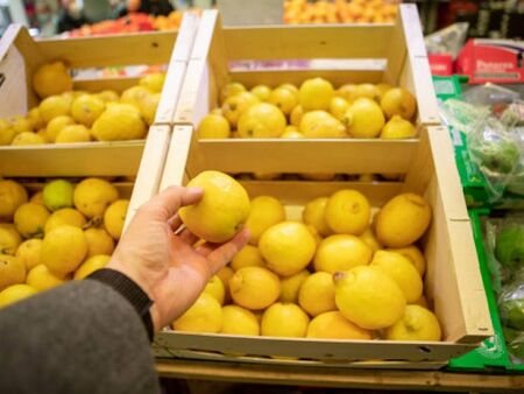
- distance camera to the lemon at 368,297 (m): 0.601
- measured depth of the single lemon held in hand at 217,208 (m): 0.567
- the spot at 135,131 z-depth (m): 0.799
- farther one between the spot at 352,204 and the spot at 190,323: spot at 352,204
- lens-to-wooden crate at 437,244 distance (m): 0.682
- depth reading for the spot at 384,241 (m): 0.739
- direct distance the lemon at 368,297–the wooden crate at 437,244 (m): 0.141
